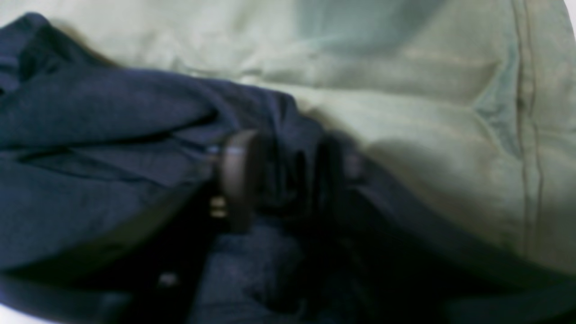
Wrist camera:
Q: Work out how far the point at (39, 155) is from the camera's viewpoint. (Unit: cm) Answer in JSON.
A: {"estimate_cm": 14.7}
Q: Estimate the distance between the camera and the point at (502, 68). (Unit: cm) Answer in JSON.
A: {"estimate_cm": 14.1}
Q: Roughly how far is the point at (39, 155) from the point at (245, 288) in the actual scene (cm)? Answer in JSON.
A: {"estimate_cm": 14.7}
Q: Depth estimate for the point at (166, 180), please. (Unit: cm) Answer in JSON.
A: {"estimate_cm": 13.4}
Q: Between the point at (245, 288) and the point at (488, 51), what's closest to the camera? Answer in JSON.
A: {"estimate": "point at (245, 288)"}
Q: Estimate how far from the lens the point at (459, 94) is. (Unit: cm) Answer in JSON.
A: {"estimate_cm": 14.3}
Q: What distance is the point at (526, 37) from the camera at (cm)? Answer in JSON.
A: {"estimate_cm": 14.4}
